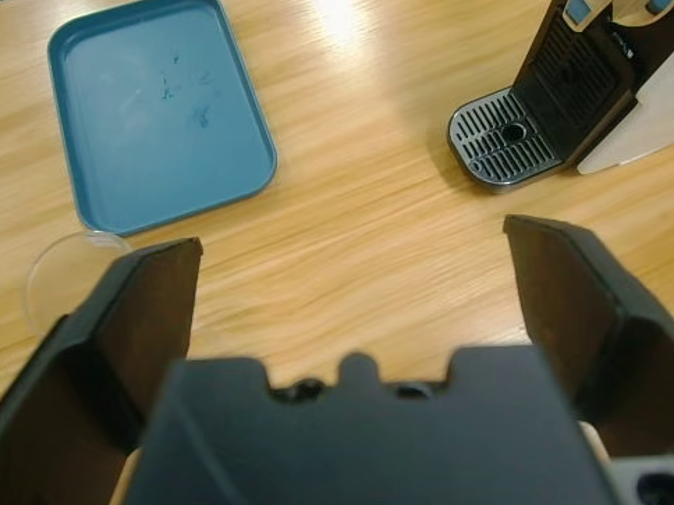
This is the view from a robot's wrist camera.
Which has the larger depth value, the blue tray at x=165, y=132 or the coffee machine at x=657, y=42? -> The blue tray is more distant.
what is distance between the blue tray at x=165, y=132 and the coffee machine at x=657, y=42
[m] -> It's about 0.365 m.
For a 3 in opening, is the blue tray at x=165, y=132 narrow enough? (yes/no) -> No.
